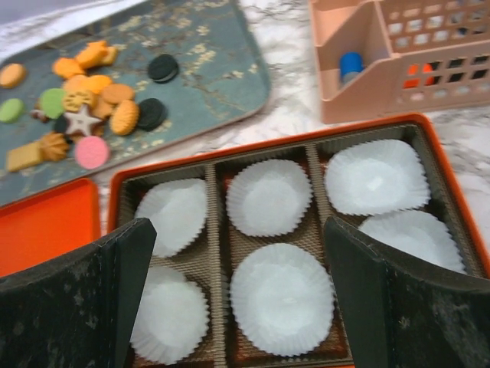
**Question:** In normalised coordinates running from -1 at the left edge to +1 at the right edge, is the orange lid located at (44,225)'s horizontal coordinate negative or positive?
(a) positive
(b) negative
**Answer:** (b)

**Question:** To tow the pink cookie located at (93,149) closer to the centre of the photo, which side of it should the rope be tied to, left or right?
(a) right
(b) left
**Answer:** (a)

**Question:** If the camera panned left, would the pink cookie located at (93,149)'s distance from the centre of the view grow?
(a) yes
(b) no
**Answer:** (b)

